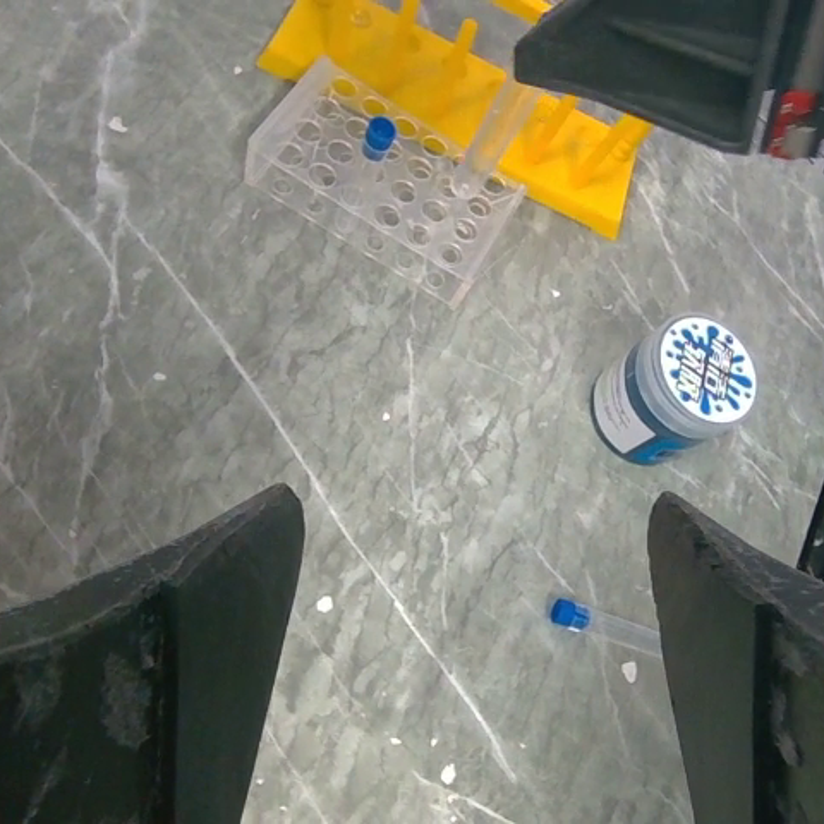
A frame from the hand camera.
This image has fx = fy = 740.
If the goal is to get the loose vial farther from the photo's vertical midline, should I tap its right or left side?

left

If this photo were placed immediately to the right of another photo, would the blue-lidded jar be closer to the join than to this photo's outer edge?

no

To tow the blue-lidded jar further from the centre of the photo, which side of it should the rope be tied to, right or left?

right

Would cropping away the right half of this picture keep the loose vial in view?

no

